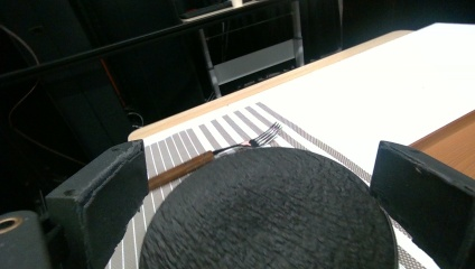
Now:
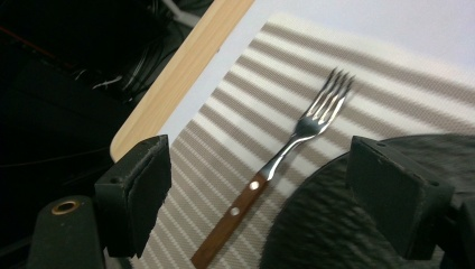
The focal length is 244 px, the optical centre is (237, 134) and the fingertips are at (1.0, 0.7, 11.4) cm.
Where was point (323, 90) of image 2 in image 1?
[266, 131]
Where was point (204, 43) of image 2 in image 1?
[223, 102]
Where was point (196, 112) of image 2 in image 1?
[196, 126]
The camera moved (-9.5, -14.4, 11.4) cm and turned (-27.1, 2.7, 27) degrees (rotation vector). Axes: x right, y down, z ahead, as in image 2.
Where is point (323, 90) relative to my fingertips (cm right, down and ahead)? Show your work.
In image 1: (266, 131)
Lens distortion: small
Corrected for the turn = (266, 131) rotated by (27.1, -2.7, -27) degrees = (223, -2)
Disparity in x = 223 - 323 = -100 px
Pixels from centre = 223 - 237 = -14 px
Depth = (focal length * move right - pixels from centre * move ahead) / disparity = (244 * (-9.5) - (-14) * 11.4) / (-100) = (-2318 - (-159.6)) / (-100) = -2158.4 / (-100) = 21.6 cm
Right of the camera = (x - centre x) * depth / focal length = (323 - 237) * 21.6 / 244 = 7.6 cm
Down from the camera = (y - centre y) * depth / focal length = (90 - 134) * 21.6 / 244 = -3.9 cm
From the fingertips = (right, down, depth) - fingertips = (7.6, -3.9, 21.6) - (1.0, 0.7, 11.4) = (6.6, -4.6, 10.2) cm
Between the fingers? no
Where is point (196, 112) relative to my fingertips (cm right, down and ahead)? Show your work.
In image 1: (196, 126)
Lens distortion: small
Corrected for the turn = (196, 126) rotated by (27.1, -2.7, -27) degrees = (150, 30)
Disparity in y = 30 - 112 = -82 px
Pixels from centre = 30 - 134 = -104 px
Depth = (focal length * move down - pixels from centre * move ahead) / disparity = (244 * (-14.4) - (-104) * 11.4) / (-82) = (-3513.6 - (-1185.6)) / (-82) = -2328 / (-82) = 28.4 cm
Right of the camera = (x - centre x) * depth / focal length = (196 - 237) * 28.4 / 244 = -4.8 cm
Down from the camera = (y - centre y) * depth / focal length = (112 - 134) * 28.4 / 244 = -2.6 cm
From the fingertips = (right, down, depth) - fingertips = (-4.8, -2.6, 28.4) - (1.0, 0.7, 11.4) = (-5.8, -3.3, 17.0) cm
Between the fingers? no
